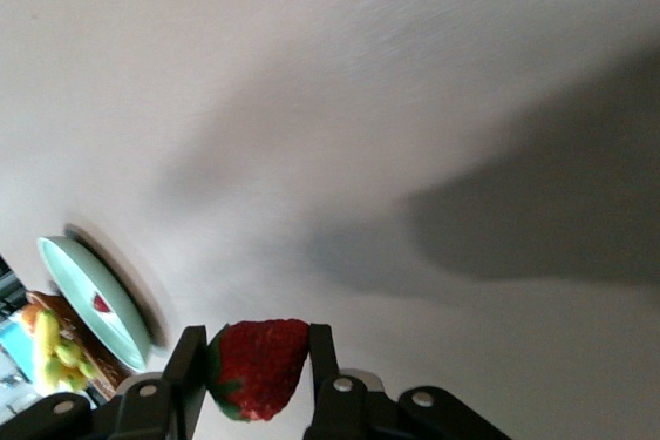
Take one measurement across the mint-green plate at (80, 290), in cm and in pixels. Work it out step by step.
Actual span ≈ 17.0 cm
Edge pixels: (51, 236), (144, 360)
Apparent span = √((144 - 51)² + (360 - 236)²) = 155 px
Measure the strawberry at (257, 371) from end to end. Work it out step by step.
Actual span ≈ 2.8 cm
Edge pixels: (257, 322), (257, 419)
Apparent span = 419 - 322 = 97 px
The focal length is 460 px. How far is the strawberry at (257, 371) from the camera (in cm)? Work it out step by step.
Distance from the camera = focal length · actual span / apparent span = 460 · 2.8 / 97 = 13.3 cm
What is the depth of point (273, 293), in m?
0.272
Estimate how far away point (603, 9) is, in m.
0.102
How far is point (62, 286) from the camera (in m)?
0.584
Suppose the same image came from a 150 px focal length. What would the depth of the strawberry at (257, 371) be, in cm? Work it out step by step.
Distance from the camera = focal length · actual span / apparent span = 150 · 2.8 / 97 = 4.3 cm
